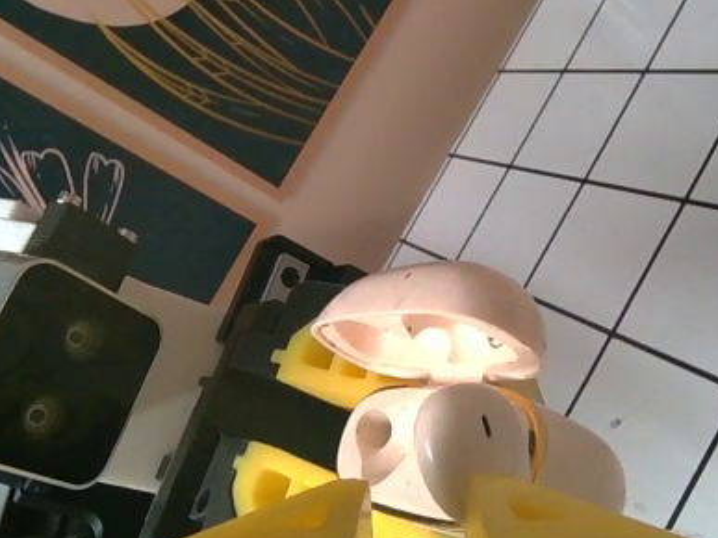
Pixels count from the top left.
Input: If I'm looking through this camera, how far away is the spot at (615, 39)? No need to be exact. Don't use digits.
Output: Sixty-one centimetres
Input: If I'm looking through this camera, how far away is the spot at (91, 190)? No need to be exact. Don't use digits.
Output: Sixty-nine centimetres
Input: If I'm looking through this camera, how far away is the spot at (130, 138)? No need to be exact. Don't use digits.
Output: Sixty-nine centimetres
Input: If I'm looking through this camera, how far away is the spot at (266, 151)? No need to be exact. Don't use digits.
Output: Seventy-five centimetres
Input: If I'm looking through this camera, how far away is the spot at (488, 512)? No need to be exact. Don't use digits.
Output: Eight centimetres
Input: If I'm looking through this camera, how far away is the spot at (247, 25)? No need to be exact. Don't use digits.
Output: Seventy-one centimetres
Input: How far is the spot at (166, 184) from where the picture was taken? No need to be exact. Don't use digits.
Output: Seventy-two centimetres
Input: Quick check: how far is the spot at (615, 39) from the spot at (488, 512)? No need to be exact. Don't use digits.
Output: Sixty-one centimetres
